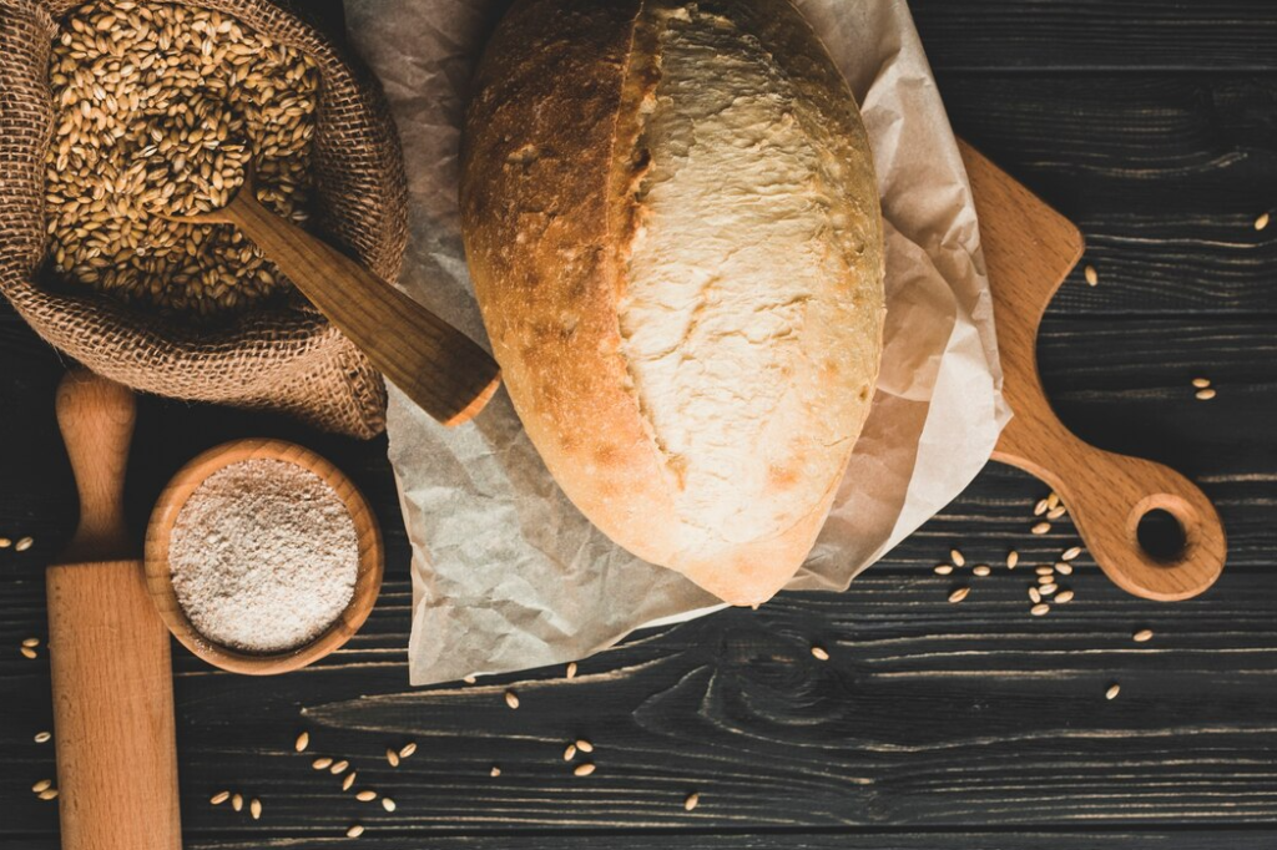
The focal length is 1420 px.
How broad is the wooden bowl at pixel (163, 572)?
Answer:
about 100mm
